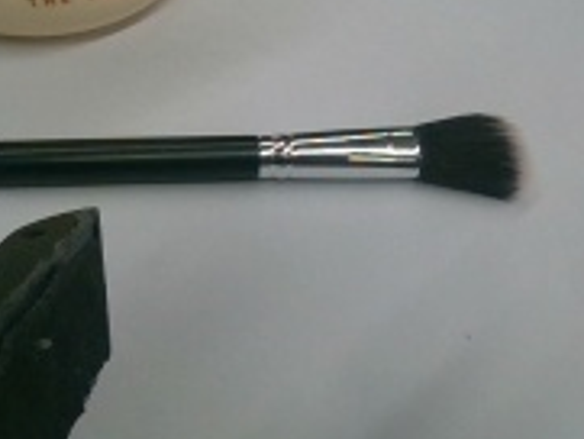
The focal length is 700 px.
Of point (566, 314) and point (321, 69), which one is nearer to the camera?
point (566, 314)

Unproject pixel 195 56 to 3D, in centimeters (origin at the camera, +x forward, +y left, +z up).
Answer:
(22.7, 3.1, 5.3)

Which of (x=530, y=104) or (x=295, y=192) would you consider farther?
(x=530, y=104)

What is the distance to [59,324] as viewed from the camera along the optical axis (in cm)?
8.1

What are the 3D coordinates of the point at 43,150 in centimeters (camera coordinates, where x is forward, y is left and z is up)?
(18.7, 6.6, 1.9)

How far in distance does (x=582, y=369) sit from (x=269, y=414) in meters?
0.080

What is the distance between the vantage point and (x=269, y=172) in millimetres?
196

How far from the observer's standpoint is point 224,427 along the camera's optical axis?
0.517ft

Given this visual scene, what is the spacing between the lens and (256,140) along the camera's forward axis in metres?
0.195

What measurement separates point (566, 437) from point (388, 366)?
44 millimetres

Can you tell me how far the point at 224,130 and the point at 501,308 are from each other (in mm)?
94

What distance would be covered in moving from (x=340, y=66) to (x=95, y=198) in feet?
0.303

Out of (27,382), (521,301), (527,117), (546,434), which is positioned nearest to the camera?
(27,382)

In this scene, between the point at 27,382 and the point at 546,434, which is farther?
the point at 546,434

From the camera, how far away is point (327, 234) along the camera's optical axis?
0.191 meters

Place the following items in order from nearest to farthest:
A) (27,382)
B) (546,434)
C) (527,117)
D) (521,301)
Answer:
(27,382), (546,434), (521,301), (527,117)

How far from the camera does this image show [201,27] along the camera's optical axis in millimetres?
236

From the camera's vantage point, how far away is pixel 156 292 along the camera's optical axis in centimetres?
17.6

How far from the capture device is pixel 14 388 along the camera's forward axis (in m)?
0.070

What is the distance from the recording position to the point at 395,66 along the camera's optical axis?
23.4 cm

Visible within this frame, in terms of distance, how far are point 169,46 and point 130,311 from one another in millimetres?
97

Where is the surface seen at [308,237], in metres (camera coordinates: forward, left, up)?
(0.190, -0.004, -0.005)
